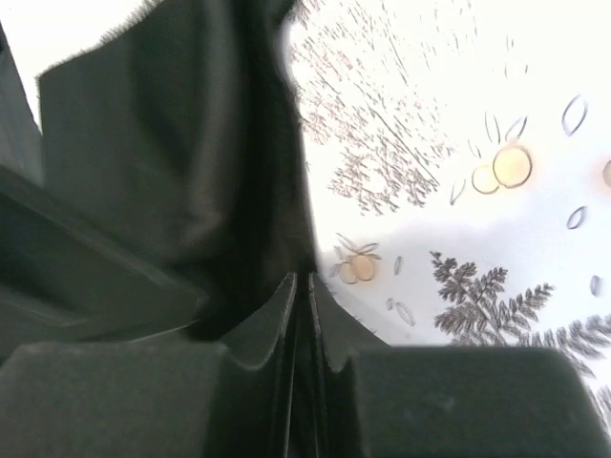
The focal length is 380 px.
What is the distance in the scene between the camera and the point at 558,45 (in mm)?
88

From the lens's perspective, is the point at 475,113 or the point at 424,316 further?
the point at 424,316

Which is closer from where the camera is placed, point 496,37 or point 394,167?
point 496,37

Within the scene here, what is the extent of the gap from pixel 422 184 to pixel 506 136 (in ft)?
0.088

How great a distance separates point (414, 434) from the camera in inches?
1.24

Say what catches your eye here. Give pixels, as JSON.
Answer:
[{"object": "black shirt", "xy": [181, 143]}]

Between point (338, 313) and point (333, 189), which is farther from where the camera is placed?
point (333, 189)

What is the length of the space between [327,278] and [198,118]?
7.8cm

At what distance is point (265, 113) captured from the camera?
14.0 cm

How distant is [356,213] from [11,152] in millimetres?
381

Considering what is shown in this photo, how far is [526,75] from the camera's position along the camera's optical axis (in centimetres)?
9.3

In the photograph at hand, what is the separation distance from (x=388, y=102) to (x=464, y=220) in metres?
0.043

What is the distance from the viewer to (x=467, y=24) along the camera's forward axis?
0.098 meters

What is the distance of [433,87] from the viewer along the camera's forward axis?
10.7 centimetres

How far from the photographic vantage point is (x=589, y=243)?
9.4 cm

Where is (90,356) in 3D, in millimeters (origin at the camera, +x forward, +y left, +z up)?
(34, 20, -11)

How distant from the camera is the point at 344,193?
13.6 cm

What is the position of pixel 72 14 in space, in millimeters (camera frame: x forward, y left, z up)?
(223, 140, 131)
